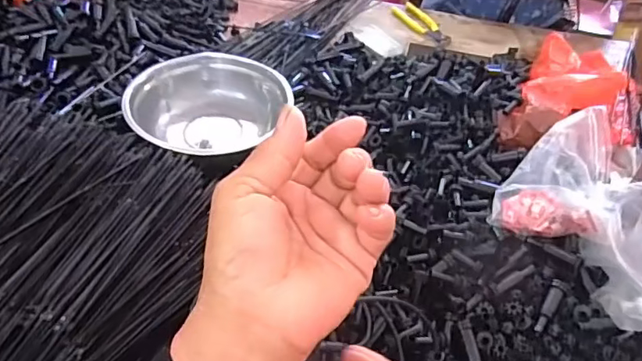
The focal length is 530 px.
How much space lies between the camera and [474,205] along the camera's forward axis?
0.66 m

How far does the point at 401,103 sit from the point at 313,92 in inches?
7.37

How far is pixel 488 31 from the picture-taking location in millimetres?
1108

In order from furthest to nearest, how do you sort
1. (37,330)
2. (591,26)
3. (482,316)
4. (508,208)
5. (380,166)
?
(591,26), (380,166), (508,208), (482,316), (37,330)

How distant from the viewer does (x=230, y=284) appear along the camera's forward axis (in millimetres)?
235

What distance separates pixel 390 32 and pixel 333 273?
0.90 metres

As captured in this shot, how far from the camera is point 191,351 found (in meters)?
0.23

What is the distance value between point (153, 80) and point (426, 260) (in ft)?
1.48

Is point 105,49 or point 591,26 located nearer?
point 105,49

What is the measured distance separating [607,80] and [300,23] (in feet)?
1.96

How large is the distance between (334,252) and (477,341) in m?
0.36

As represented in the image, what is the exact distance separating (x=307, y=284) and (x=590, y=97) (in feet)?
2.26

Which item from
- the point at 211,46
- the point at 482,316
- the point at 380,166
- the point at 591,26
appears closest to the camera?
the point at 482,316

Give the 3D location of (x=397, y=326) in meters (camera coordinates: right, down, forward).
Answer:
(0.083, 0.156, 0.567)

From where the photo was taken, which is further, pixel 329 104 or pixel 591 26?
pixel 591 26

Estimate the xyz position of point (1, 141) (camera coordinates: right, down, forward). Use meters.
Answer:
(-0.375, -0.046, 0.634)

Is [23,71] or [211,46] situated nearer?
[23,71]

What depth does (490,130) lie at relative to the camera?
0.78 meters

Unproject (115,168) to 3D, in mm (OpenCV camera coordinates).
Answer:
(-236, -14, 620)

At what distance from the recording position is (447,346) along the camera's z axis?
0.58 metres

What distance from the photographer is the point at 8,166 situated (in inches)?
23.93

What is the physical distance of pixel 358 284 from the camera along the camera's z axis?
0.27 m

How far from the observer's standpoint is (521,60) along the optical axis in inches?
40.83
